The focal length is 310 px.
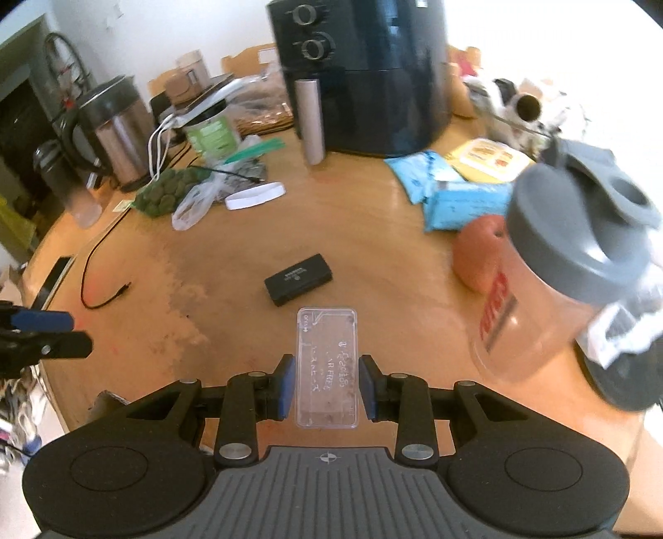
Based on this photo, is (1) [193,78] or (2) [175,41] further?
(2) [175,41]

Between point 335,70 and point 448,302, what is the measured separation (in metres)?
0.338

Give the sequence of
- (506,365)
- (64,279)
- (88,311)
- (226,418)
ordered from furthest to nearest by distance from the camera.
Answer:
1. (64,279)
2. (88,311)
3. (506,365)
4. (226,418)

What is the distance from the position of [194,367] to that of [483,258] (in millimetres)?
308

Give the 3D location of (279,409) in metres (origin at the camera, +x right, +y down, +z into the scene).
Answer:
(-0.016, 0.040, 0.098)

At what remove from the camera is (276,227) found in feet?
1.330

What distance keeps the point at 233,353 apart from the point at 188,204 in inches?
11.02

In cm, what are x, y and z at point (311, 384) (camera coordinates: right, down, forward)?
(-0.7, 4.4, 13.8)

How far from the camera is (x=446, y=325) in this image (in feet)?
0.923

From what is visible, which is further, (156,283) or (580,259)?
(156,283)

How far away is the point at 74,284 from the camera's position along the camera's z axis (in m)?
0.443

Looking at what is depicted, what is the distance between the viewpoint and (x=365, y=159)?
0.466 m

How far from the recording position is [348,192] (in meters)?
0.422

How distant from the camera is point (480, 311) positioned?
0.281 meters

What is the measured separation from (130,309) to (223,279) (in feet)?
0.505

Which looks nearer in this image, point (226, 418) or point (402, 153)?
point (226, 418)

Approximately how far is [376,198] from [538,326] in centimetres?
29.5

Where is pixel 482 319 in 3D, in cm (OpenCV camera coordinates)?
(12.2, 2.4, 22.5)

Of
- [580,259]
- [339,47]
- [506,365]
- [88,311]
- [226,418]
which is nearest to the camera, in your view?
[226,418]

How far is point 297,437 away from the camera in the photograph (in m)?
0.246

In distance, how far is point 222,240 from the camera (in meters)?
0.413

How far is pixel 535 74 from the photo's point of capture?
14.24 inches

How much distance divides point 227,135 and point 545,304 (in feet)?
1.888
